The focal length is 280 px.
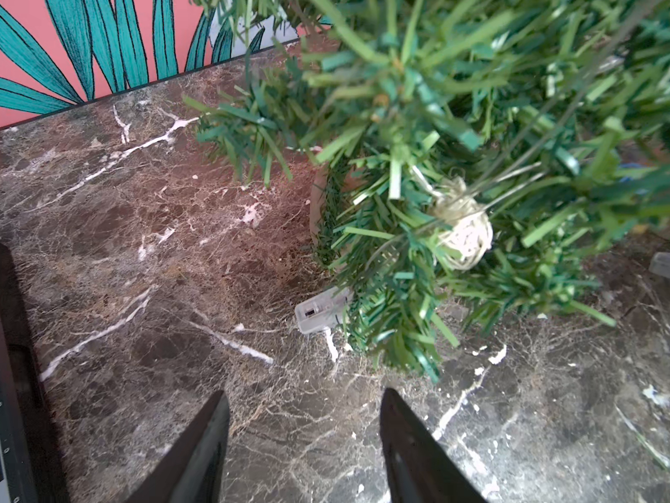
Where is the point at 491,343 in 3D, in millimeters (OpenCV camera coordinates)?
(136, 76, 269)

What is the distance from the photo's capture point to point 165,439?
0.697ft

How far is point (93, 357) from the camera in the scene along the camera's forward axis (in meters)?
0.23

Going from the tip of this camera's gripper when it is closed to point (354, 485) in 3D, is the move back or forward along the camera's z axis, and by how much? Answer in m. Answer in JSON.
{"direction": "forward", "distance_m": 0.121}

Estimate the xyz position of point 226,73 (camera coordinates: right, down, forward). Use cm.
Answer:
(-15.5, -23.6, 37.8)

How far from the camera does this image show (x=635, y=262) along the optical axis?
315mm

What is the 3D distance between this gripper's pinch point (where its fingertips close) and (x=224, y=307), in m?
0.19

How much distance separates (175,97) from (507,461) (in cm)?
50.3

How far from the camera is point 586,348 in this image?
0.28m

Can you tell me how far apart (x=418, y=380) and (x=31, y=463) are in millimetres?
294

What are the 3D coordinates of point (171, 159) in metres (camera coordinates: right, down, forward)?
(-0.197, -0.103, 0.315)

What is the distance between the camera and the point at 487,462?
0.23m

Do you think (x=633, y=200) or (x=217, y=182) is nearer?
(x=633, y=200)

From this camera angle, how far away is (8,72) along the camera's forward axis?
299mm

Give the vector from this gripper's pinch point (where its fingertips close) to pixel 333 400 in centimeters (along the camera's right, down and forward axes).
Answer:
(0.9, 6.7, 14.1)

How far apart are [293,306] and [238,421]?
98mm

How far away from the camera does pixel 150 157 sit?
12.35 inches

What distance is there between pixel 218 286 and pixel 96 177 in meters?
0.20

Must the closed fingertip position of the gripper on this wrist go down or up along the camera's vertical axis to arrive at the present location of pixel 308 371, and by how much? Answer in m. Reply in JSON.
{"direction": "down", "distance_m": 0.048}

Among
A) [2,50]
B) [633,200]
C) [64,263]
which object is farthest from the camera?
[2,50]

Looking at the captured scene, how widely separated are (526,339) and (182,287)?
1.047 ft

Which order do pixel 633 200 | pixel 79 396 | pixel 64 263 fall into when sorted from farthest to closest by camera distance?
pixel 64 263 → pixel 79 396 → pixel 633 200

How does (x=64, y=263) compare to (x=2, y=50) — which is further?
(x=2, y=50)

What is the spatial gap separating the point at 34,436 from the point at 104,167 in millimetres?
256

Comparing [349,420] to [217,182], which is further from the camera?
[217,182]

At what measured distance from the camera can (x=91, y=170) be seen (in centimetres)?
30.0

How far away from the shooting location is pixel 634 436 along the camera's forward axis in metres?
0.25
